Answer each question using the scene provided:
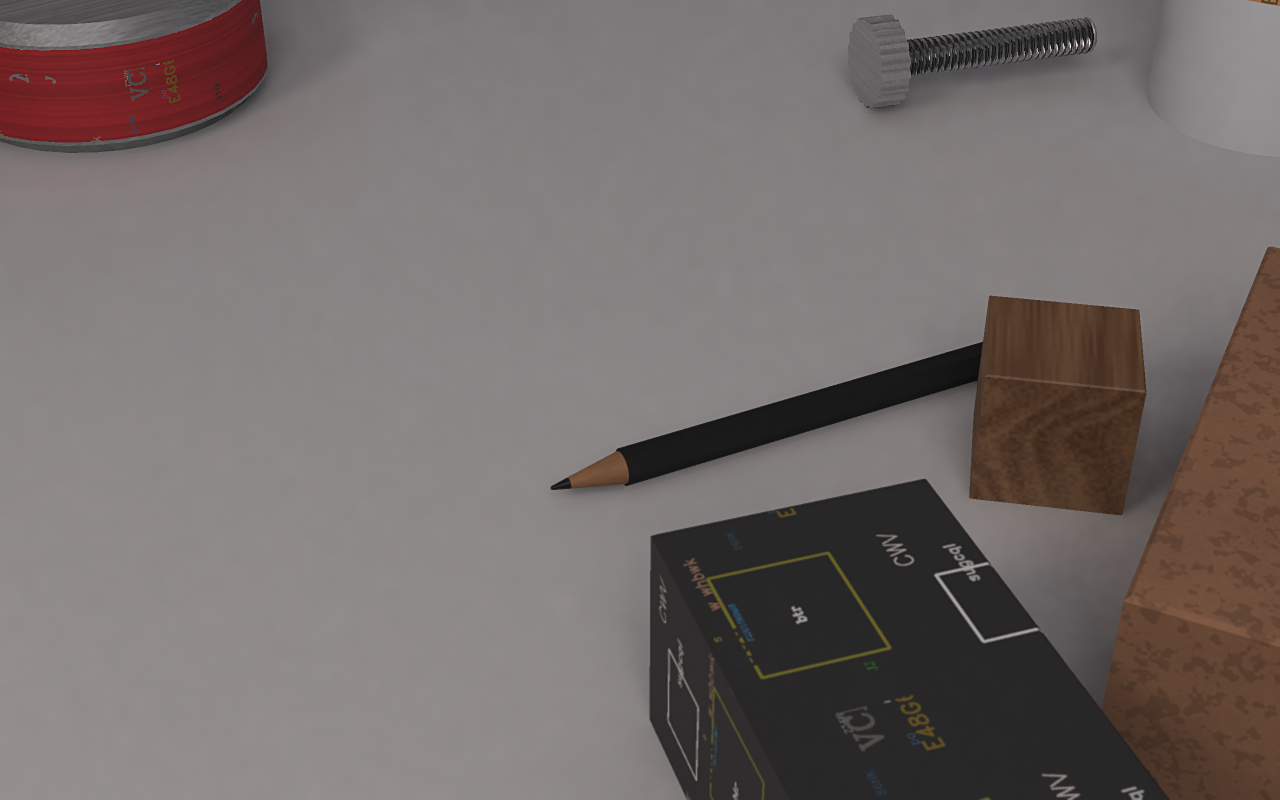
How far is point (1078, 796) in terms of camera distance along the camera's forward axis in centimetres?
22.6

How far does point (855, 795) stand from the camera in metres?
0.226

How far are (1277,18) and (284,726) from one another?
0.981ft

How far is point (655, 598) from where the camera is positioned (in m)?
0.274

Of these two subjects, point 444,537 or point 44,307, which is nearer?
point 444,537

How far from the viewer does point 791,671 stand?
0.244 metres

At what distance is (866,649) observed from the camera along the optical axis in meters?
0.248

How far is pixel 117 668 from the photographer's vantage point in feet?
0.993

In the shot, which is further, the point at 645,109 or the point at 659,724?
the point at 645,109

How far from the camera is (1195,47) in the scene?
457mm

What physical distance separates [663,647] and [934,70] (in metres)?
0.255

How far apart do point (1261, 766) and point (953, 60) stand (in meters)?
0.261

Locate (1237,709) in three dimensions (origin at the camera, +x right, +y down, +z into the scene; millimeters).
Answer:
(86, 45, 258)

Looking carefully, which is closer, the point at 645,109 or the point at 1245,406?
the point at 1245,406

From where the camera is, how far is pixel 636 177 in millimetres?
449

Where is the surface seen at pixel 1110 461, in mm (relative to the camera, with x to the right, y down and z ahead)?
(87, 11, 330)

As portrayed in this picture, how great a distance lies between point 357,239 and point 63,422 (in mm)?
90
